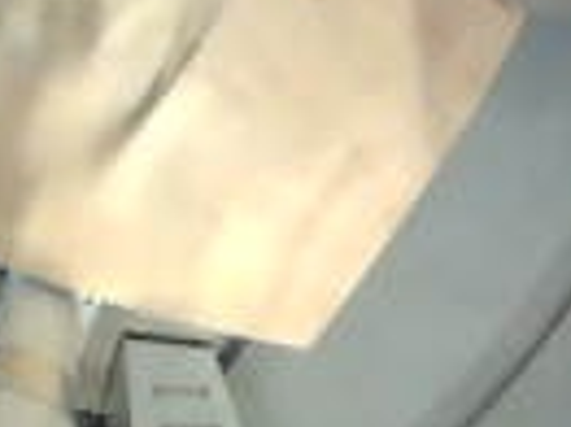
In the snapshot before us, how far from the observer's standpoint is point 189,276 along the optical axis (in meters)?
0.33

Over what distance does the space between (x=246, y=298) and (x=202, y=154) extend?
6.97 inches

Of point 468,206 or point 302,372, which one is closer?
point 468,206

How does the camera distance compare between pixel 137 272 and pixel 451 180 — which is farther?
pixel 451 180

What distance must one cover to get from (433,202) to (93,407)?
5.777ft

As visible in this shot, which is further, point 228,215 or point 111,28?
point 228,215

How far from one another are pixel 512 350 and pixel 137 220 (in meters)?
0.76

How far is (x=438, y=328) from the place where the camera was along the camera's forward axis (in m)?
0.74

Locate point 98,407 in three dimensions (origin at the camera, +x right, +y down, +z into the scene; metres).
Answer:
(-0.940, 0.973, 1.354)

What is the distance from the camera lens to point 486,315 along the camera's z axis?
0.66m

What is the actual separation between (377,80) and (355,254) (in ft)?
0.69

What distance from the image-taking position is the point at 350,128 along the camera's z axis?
0.32m

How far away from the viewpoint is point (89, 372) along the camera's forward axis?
4.106 feet

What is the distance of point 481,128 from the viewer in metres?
0.79

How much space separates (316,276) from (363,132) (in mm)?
180

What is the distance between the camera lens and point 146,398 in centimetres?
98.2

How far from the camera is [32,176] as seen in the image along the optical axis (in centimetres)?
22.6

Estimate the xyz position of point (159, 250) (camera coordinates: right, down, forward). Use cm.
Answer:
(-12.1, 3.6, 30.0)

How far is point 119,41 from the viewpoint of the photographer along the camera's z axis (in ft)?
0.69

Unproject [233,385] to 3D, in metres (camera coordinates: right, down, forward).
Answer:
(-0.222, 0.727, 1.278)

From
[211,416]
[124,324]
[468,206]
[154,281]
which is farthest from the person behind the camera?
[124,324]

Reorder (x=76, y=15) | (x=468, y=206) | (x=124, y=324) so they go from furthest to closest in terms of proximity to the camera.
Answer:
(x=124, y=324), (x=468, y=206), (x=76, y=15)

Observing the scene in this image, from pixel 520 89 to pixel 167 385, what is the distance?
1.48 meters
